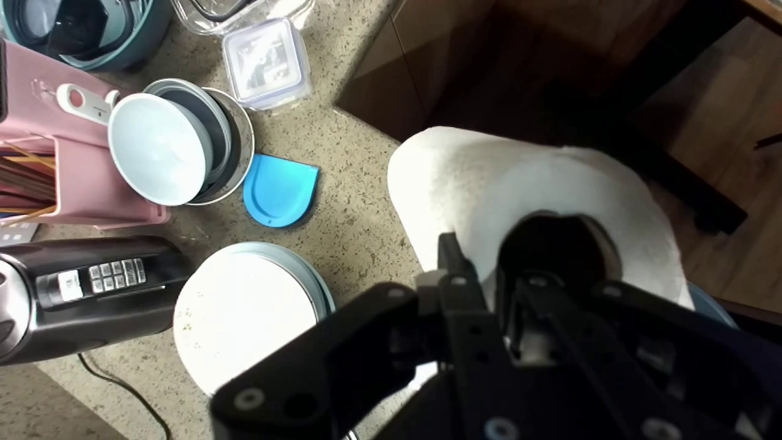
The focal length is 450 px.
If we moved the bowl near (156,145) instead of the camera, which way sideways would it need to go to be horizontally centred in the photo? -> Right
Pretend the robot grabs the bowl near (156,145) and brings it to the blue lid near (281,181). Does the gripper carry it left or right in the frame? -> Right
Is the blue lid near (281,181) small enough across to fit between gripper fingers set to 5.1 centimetres? -> No
